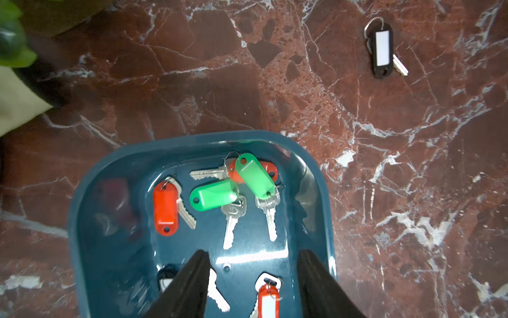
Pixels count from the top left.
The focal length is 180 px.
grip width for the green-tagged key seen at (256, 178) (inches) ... 0.9
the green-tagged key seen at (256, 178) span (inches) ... 1.9
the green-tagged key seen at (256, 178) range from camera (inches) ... 6.7
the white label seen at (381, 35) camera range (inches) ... 6.9
